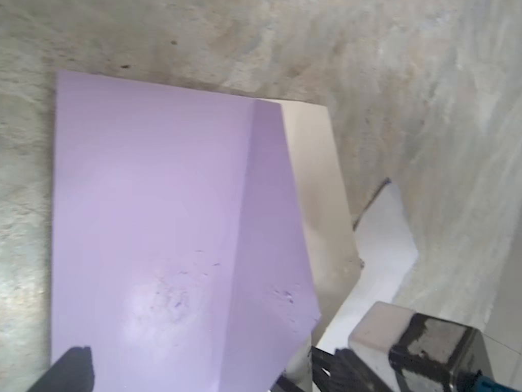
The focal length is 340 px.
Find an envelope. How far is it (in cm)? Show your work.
Location: (137, 223)
Edge pixels: (51, 262), (309, 266)
Span in the image = sqrt((309 - 51)**2 + (266 - 262)**2) = 258 px
Actual span ~ 13.6 cm
Depth = focal length * actual span / span in the image = 340 * 13.6 / 258 = 17.9 cm
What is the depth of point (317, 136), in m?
0.223
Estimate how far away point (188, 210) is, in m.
0.194
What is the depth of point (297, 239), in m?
0.196
